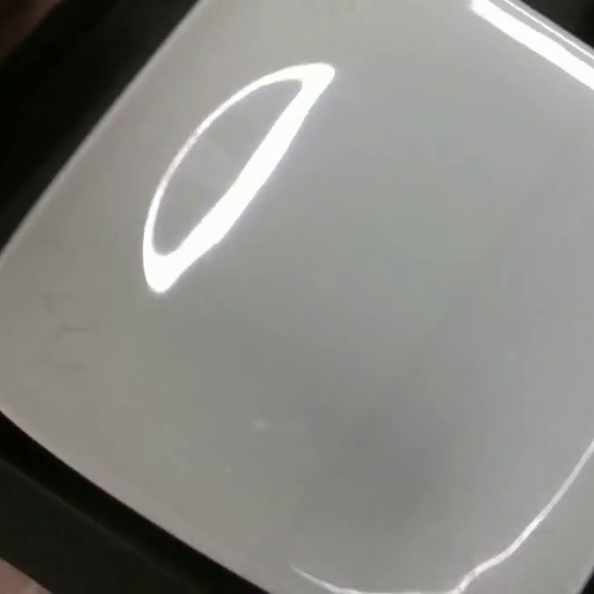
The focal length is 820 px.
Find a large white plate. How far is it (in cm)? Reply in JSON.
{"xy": [359, 294], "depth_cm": 31.1}
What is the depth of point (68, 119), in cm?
30.7
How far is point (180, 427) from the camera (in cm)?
29.0
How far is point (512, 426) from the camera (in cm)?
31.1
